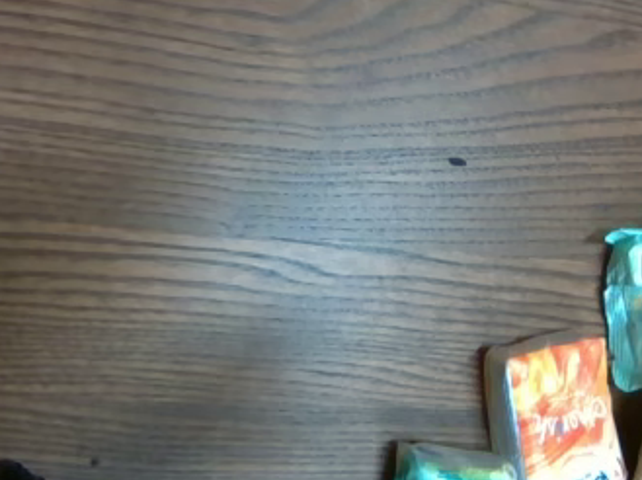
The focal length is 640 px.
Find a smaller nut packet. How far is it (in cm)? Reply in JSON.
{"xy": [547, 391], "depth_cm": 27.7}
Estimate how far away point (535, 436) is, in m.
0.275
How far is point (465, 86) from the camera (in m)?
0.295
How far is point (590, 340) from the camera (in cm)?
28.6
